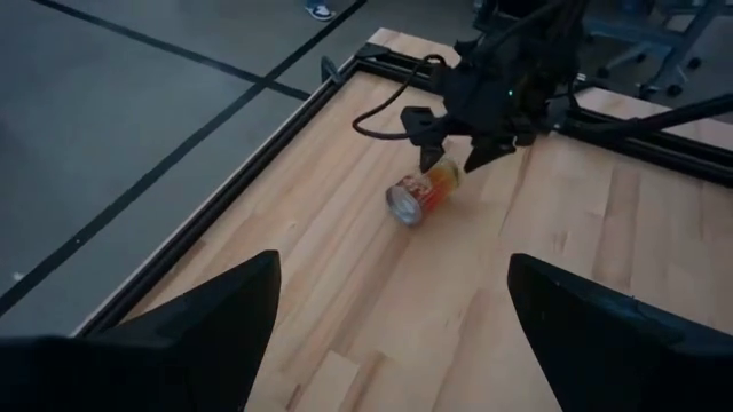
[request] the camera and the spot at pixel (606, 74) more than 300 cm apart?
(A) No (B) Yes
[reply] (A) No
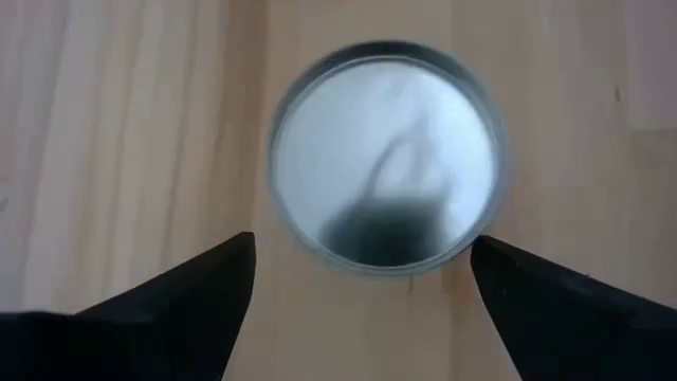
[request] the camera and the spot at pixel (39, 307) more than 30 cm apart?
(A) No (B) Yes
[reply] (A) No
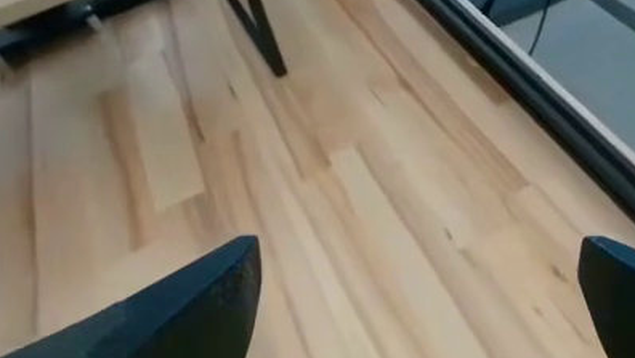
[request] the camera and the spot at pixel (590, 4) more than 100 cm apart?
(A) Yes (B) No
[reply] (A) Yes
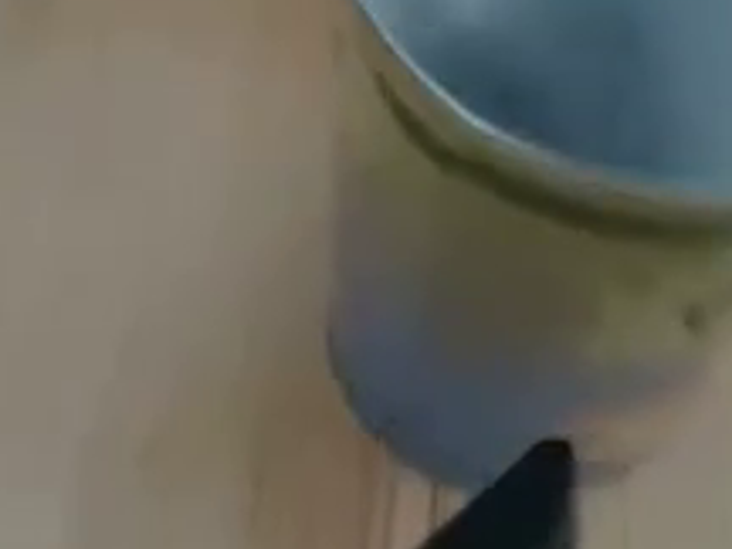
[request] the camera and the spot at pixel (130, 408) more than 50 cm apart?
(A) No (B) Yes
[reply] (A) No
